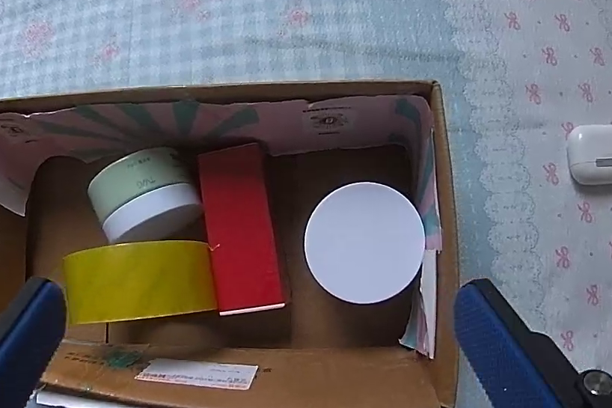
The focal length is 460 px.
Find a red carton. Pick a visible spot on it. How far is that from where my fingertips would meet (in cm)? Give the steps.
Where the fingertips would meet: at (261, 281), depth ≈ 12.9 cm
Red carton: at (242, 229), depth ≈ 28.1 cm
Forward = object depth - fingertip depth = 28.1 - 12.9 = 15.2 cm
Right of the fingertips ≈ -1.1 cm
Down from the fingertips ≈ 0.9 cm
Straight-line distance = √(forward² + right² + down²) = √(15.2² + (-1.1)² + 0.9²) = 15.3 cm
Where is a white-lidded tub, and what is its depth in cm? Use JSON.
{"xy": [363, 241], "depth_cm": 24.9}
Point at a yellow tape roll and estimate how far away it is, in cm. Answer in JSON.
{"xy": [141, 282], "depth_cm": 23.7}
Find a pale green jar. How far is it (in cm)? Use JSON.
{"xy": [143, 195], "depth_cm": 27.1}
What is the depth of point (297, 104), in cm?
24.4
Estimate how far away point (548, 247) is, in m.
0.272
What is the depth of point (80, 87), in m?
0.377
